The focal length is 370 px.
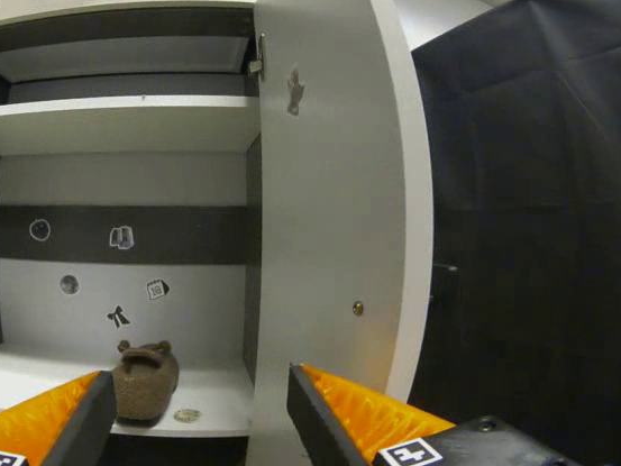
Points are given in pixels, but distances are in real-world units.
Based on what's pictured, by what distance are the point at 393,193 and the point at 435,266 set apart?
996 millimetres

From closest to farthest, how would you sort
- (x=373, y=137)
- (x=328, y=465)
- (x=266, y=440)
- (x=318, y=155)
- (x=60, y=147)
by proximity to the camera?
(x=328, y=465) → (x=373, y=137) → (x=318, y=155) → (x=266, y=440) → (x=60, y=147)

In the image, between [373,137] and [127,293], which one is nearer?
[373,137]

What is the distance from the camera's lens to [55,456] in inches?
2.43

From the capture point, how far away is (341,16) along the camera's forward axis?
16.9cm

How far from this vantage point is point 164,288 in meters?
0.616

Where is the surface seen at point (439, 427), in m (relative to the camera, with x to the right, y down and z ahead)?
(0.048, 0.069, 0.096)

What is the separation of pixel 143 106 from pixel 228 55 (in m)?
0.259

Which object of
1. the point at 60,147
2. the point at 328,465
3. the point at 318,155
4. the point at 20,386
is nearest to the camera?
the point at 328,465

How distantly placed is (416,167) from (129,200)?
0.588 meters

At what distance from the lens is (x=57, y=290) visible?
0.547 metres

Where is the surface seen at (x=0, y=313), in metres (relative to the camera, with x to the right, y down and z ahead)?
(-0.594, 0.203, 0.502)

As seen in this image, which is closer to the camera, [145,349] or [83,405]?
[83,405]

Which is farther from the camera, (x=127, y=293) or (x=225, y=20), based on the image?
(x=127, y=293)

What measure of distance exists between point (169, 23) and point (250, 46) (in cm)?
13.6

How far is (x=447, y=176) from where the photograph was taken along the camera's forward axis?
1.040m

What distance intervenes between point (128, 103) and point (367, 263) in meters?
0.328

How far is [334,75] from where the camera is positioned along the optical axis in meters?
0.192

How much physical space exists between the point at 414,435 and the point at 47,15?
1.802 feet

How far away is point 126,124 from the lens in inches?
15.74

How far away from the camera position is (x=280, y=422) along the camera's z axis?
0.923 ft

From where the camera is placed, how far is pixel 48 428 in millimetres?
75

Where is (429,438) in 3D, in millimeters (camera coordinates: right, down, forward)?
(39, 63, 82)
